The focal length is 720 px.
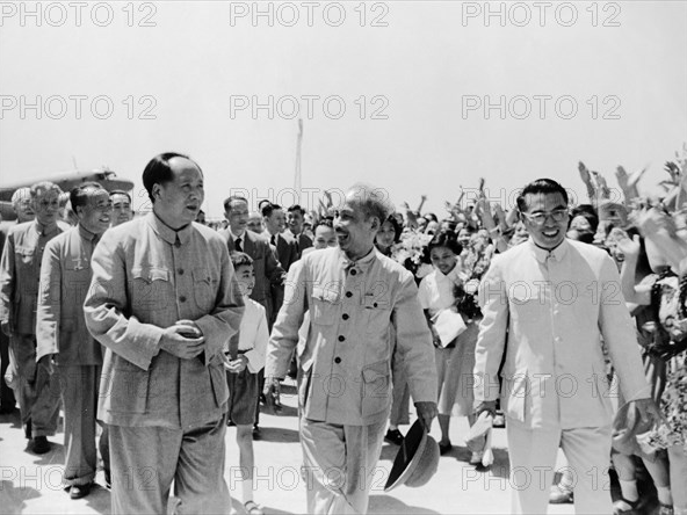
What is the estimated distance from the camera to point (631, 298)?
14.2 ft

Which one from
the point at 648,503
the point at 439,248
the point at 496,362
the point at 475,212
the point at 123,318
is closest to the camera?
the point at 123,318

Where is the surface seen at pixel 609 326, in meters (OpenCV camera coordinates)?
(1.37, 0.36, 3.72)

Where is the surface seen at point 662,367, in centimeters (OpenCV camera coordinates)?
(189, 65, 427)

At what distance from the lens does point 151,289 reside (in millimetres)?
3295

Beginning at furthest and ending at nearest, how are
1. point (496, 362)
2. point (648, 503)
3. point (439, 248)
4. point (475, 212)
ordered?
point (475, 212) > point (439, 248) > point (648, 503) > point (496, 362)

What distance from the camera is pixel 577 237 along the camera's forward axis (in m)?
5.29

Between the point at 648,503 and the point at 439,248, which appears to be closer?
the point at 648,503

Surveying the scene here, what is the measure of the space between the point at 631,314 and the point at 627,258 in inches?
13.8

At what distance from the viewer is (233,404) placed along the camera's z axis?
16.1 ft

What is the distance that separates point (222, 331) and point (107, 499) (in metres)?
2.34

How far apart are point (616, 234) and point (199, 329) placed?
108 inches

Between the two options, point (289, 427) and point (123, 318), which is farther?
point (289, 427)

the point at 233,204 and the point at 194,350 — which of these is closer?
the point at 194,350

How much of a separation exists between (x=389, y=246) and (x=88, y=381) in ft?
11.1

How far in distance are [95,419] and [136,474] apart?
207 cm

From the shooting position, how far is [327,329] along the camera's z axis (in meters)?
3.83

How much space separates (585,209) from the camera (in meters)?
5.77

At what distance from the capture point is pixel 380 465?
234 inches

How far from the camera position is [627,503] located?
15.6 feet

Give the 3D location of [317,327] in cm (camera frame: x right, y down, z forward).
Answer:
(-14, 38, 388)

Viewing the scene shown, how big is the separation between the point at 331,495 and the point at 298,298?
41.2 inches

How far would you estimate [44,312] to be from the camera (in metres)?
4.95
